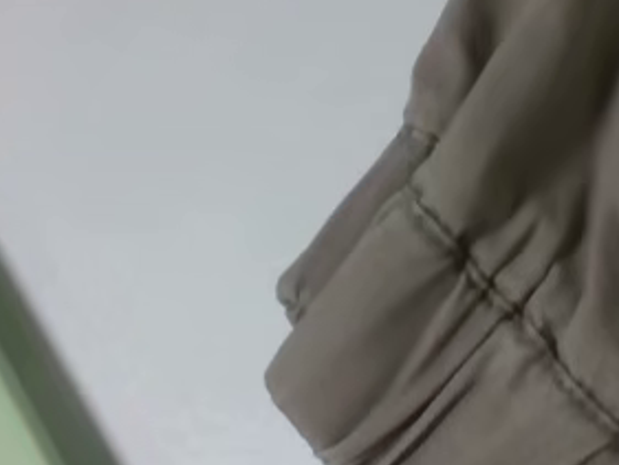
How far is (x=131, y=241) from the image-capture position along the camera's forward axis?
0.304 m

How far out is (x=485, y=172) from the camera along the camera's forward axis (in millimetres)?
225

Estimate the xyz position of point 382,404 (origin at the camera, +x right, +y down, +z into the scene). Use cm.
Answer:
(1.2, 2.9, 22.6)

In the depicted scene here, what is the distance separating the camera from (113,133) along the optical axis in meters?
0.315

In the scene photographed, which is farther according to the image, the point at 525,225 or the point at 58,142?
the point at 58,142

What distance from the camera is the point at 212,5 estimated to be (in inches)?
12.41

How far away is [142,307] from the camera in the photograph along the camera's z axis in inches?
11.73

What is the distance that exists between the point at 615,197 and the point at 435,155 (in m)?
0.034

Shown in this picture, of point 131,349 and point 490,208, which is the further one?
point 131,349

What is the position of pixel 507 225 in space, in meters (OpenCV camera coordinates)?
(0.034, -0.001, 0.231)

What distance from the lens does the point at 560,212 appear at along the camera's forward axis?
0.234 m

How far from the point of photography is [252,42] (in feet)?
1.007

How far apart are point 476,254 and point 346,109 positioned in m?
0.072

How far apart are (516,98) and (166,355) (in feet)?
0.344

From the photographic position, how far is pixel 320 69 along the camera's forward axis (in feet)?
0.975

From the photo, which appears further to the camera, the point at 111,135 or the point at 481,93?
the point at 111,135

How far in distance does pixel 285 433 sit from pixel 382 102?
73mm
